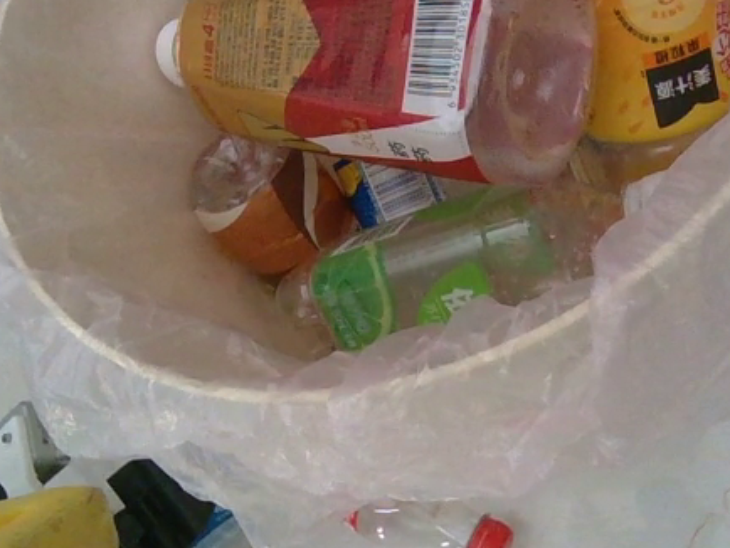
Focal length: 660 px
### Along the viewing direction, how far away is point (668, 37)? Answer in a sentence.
The camera is 19.8 centimetres from point (668, 37).

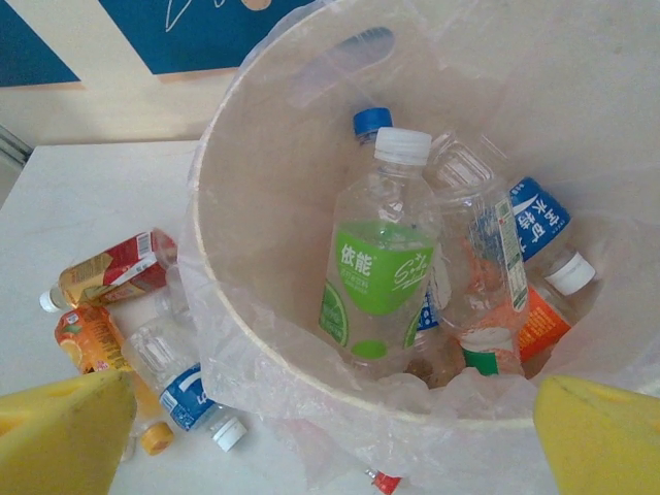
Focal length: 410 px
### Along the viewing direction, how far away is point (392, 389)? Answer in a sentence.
The camera is 15.7 centimetres from point (392, 389).

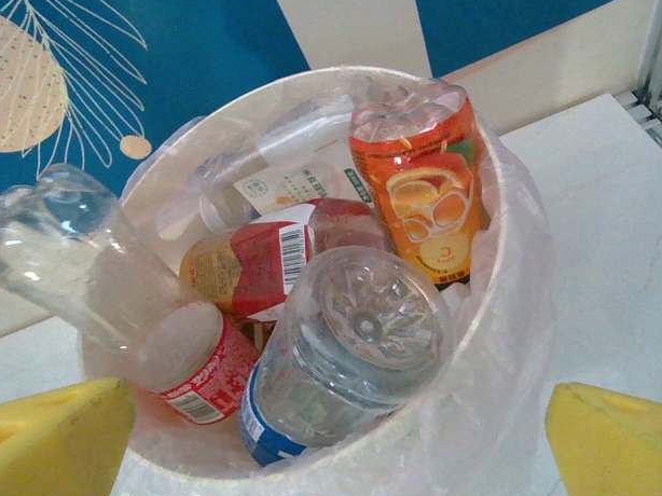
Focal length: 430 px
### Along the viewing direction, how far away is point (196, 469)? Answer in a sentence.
The camera is 18.8 centimetres from point (196, 469).

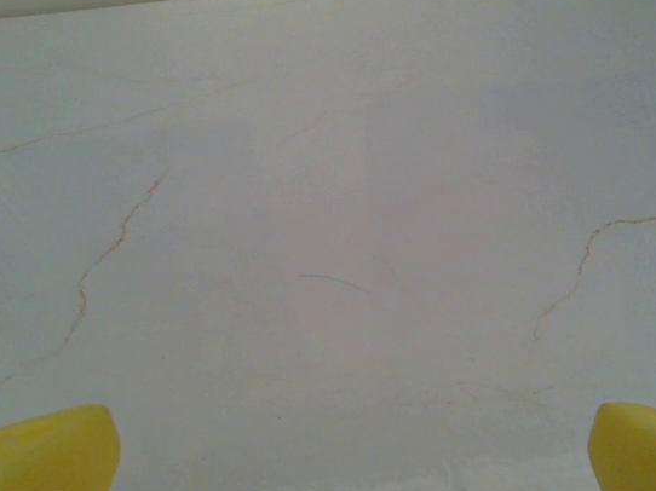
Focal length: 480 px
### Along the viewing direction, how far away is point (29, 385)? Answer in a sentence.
The camera is 17.8 centimetres from point (29, 385).

